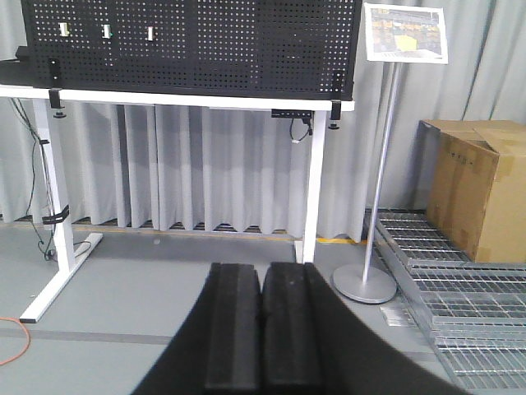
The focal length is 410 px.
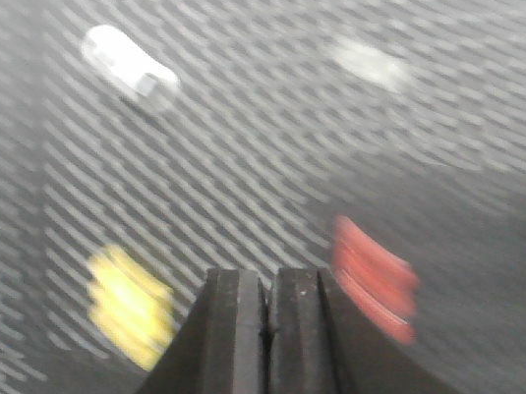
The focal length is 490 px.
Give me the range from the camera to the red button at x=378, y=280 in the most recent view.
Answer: 0.35 m
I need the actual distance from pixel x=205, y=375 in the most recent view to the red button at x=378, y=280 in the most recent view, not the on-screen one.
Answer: 0.30 m
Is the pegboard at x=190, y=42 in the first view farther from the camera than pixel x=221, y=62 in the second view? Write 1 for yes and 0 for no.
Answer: 1
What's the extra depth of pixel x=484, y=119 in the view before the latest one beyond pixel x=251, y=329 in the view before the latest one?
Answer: 2.10 m
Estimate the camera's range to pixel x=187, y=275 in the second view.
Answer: 0.36 m
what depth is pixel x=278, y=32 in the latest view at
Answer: 0.34 m
